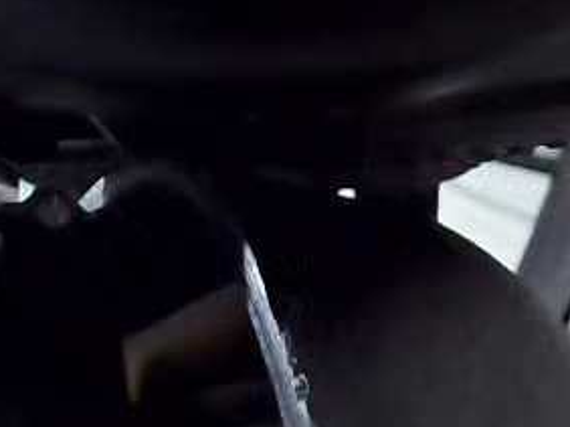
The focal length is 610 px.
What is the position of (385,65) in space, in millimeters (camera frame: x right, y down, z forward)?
(9, -14, 63)

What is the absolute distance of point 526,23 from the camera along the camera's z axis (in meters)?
0.062

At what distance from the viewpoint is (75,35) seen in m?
0.057

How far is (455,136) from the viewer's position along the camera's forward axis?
72 mm

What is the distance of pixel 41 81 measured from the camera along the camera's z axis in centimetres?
5.9

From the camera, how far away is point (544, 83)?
69mm

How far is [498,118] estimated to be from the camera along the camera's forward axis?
7.2 centimetres

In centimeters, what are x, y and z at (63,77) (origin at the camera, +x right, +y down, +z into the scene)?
(-2.1, -1.3, 5.9)

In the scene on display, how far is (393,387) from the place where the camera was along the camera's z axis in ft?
0.203

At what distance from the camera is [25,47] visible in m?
0.057

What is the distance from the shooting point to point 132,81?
60 millimetres
